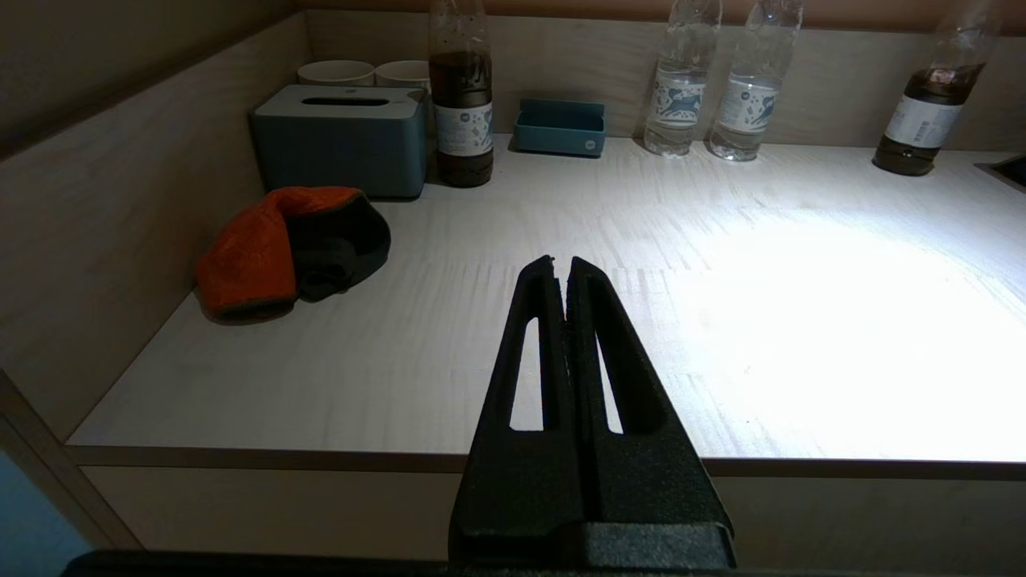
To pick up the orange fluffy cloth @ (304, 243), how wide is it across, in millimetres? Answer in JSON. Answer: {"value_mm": 88}
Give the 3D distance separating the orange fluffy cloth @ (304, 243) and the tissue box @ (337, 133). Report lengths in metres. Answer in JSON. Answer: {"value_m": 0.136}
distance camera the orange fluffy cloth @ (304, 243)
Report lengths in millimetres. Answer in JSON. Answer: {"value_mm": 425}
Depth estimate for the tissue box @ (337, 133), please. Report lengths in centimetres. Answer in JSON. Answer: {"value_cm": 50.0}
